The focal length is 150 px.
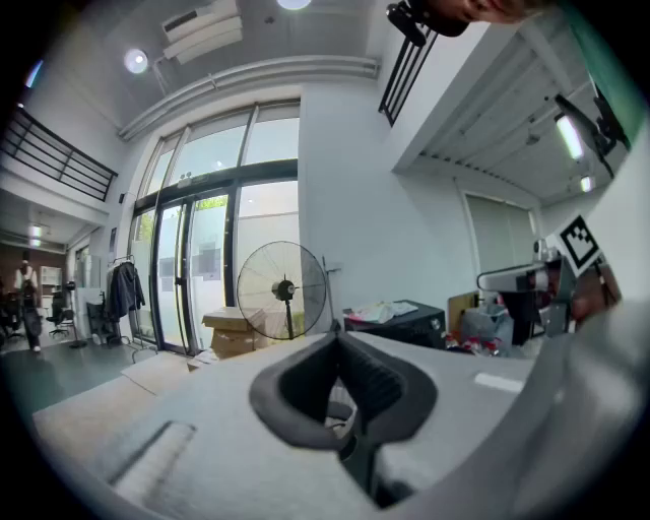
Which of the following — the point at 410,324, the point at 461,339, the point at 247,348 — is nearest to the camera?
the point at 410,324

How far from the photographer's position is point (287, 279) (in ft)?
4.25

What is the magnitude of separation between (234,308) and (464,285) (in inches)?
116.11

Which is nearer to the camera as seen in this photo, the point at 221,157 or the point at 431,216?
the point at 431,216

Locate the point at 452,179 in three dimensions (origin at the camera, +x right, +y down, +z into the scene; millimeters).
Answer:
(1875, -1203, 1845)

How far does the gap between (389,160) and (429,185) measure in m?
0.64

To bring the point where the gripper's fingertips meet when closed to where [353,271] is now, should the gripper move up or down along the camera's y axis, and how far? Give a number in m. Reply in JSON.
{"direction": "down", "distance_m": 0.101}

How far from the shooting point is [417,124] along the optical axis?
1.06 m

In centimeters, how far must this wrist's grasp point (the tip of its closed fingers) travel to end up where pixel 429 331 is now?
97.9

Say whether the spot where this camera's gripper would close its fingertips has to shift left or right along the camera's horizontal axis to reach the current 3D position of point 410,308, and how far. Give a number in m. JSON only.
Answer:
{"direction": "right", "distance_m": 0.549}

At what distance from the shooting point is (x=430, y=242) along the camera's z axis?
1681 mm

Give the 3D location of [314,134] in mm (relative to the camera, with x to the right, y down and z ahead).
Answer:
(-225, -1654, 1735)

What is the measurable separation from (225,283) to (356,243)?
1.72m

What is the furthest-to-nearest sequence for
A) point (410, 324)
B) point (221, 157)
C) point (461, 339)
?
point (221, 157)
point (461, 339)
point (410, 324)

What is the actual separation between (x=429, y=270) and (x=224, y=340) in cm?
235.0

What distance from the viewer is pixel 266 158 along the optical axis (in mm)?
1997

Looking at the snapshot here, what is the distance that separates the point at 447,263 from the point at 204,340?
3534mm

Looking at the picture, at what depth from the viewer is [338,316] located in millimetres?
1509

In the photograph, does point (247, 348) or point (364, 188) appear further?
point (364, 188)

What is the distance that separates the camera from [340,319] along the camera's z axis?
150.4cm

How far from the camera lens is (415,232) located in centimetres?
167.9

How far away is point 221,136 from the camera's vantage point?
80.75 inches

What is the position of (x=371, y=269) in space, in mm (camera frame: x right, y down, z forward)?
(428, 136, 1595)

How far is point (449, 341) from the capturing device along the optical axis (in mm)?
880

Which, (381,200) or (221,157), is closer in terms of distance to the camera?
(381,200)

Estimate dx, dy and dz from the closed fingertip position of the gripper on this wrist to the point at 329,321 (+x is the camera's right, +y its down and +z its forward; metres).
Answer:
(-0.023, 0.604, 1.374)

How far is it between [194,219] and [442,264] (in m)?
3.56
